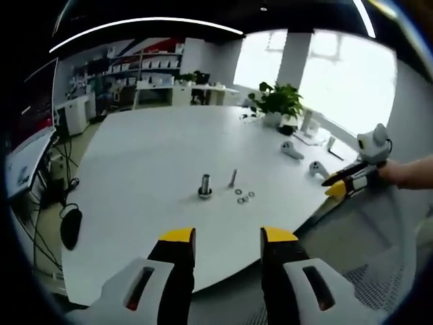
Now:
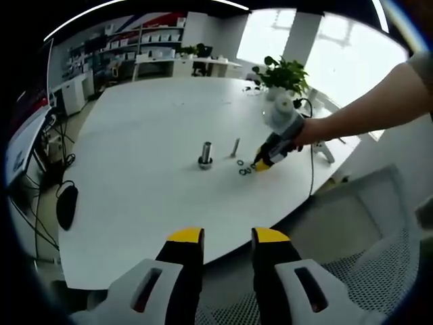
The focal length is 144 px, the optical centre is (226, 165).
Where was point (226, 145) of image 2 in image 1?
[224, 175]
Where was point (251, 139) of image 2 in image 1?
[249, 167]
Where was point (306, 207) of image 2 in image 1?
[307, 228]
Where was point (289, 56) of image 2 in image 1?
[283, 80]
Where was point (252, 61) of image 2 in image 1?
[248, 86]
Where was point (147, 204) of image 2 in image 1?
[150, 232]
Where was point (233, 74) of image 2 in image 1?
[230, 100]
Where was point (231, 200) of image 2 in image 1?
[231, 228]
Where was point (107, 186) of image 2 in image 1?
[111, 213]
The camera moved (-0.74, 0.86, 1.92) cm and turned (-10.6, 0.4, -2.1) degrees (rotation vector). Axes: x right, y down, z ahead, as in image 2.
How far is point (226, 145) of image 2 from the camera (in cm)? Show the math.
Match in image 1: (224, 175)
Lens distortion: small
Corrected for the turn = (224, 175) rotated by (10.6, -0.4, 2.1) degrees = (223, 148)
Parallax in x = 223 - 226 = -3 px, too small to triangulate
Estimated depth ~ 43.6 cm
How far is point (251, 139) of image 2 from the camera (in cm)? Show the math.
Match in image 1: (249, 167)
Lens distortion: small
Corrected for the turn = (249, 167) rotated by (10.6, -0.4, 2.1) degrees = (249, 141)
Parallax in x = 249 - 251 = -2 px, too small to triangulate
Estimated depth ~ 49.0 cm
